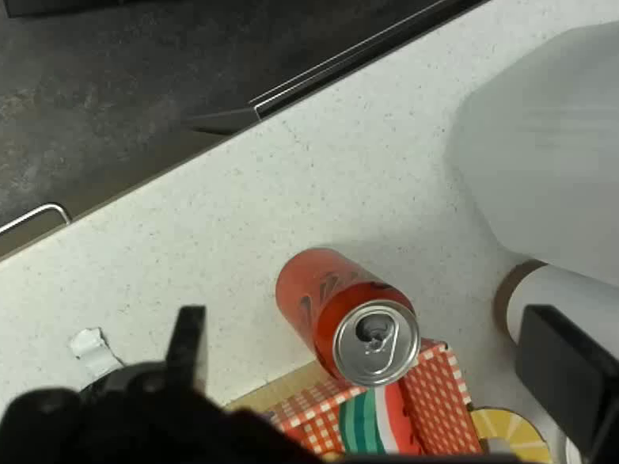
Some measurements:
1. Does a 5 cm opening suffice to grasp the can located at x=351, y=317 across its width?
no
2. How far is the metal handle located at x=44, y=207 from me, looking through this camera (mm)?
516 mm
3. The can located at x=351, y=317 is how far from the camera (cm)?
33 cm
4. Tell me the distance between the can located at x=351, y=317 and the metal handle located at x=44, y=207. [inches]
12 in
